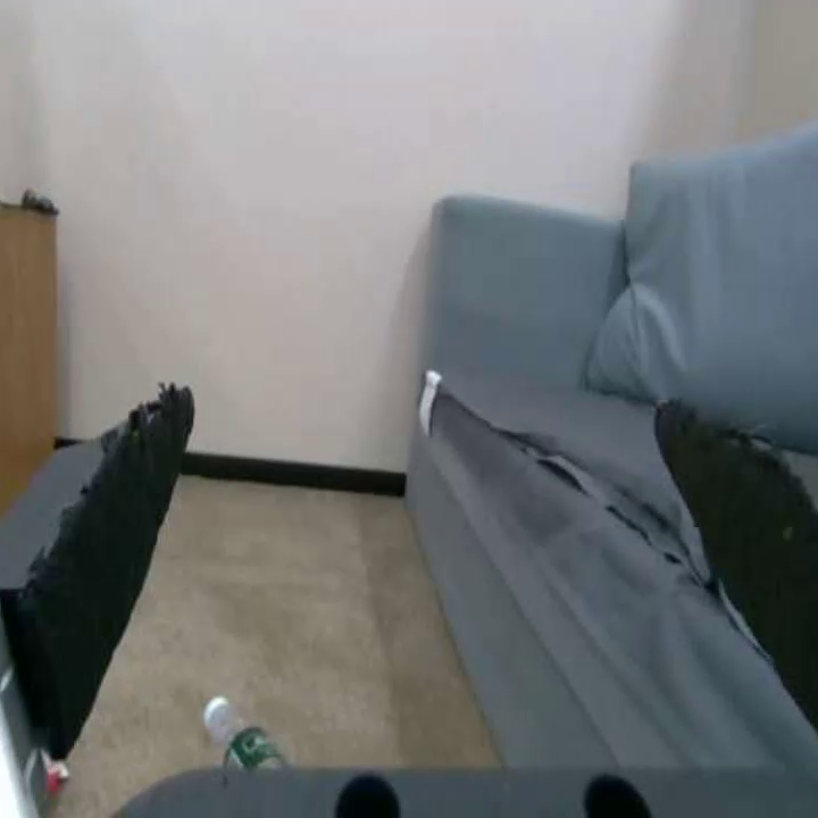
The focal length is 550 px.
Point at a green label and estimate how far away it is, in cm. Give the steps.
Position in the image: (250, 751)
Endpoints: (227, 752), (274, 745)
Size in pixels = √((274 − 227)² + (752 − 745)²) = 48 px
True size ≈ 5.0 cm
Distance = focal length × true size / size in pixels = 550 × 5.0 / 48 = 57.3 cm
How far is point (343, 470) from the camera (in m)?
1.408
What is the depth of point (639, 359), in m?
1.095
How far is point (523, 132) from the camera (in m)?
1.339
